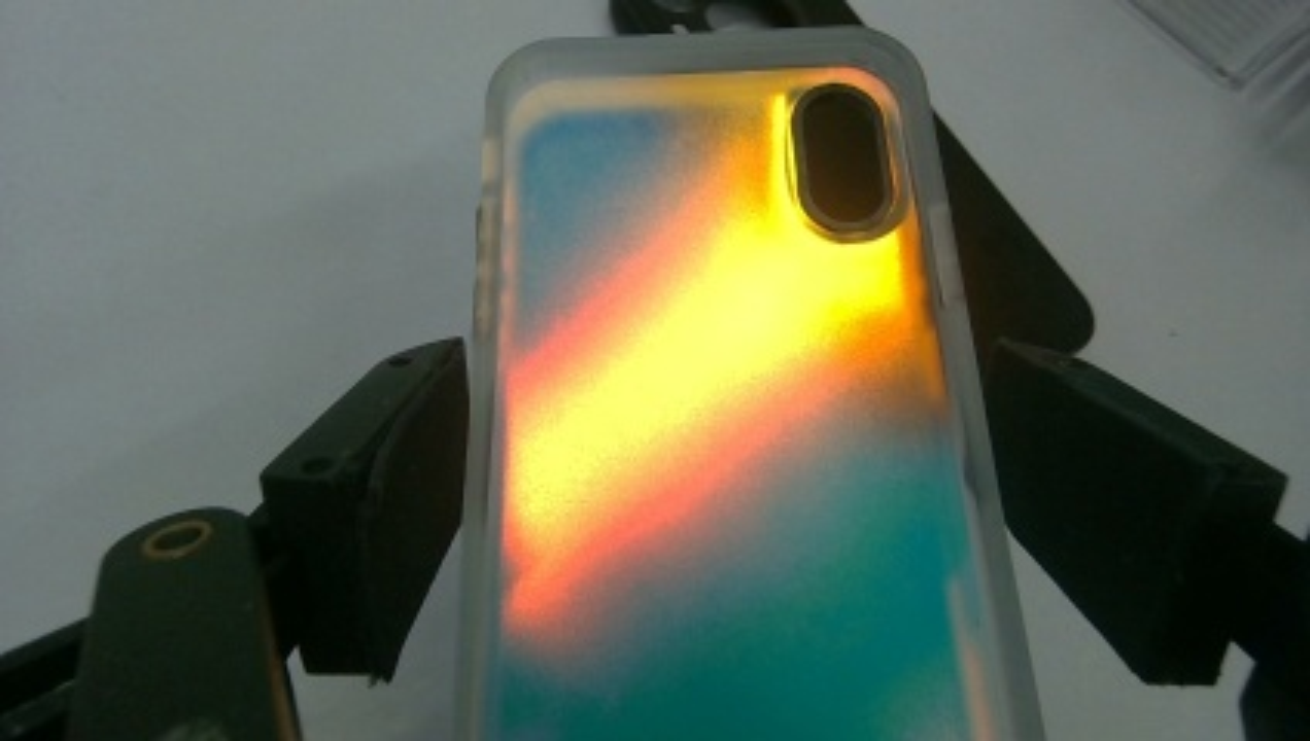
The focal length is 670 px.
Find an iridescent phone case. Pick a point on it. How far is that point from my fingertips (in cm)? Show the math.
Where the fingertips would meet: pixel (712, 415), depth ≈ 11.4 cm
Iridescent phone case: pixel (739, 581), depth ≈ 8.2 cm
Ahead = object depth - fingertip depth = 8.2 - 11.4 = -3.2 cm
Right of the fingertips ≈ 0.1 cm
Down from the fingertips ≈ 1.8 cm
Straight-line distance = sqrt(ahead^2 + right^2 + down^2) = sqrt((-3.2)^2 + 0.1^2 + 1.8^2) = 3.7 cm
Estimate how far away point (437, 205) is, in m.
0.172
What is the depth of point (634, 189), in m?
0.096
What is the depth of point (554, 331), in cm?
9.1
